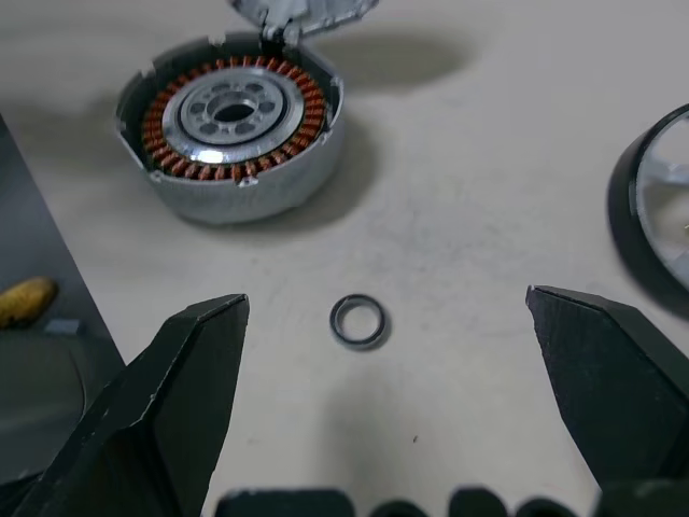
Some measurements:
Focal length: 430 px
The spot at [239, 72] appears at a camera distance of 195 mm.
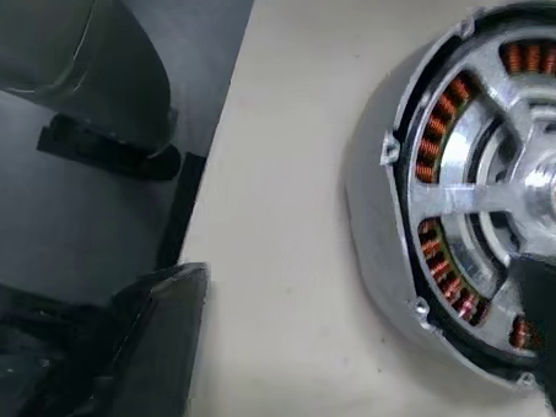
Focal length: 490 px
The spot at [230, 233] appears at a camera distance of 121 mm.
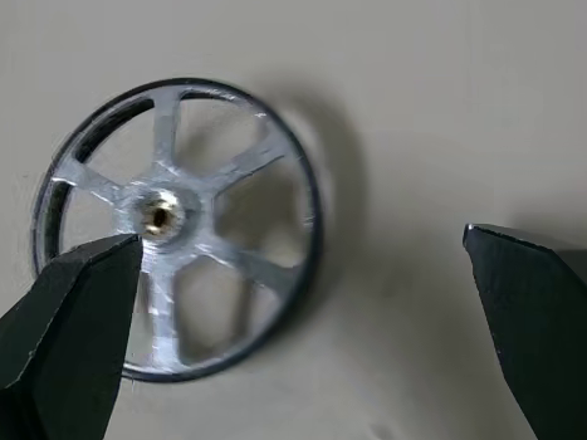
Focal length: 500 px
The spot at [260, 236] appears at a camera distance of 147 mm.
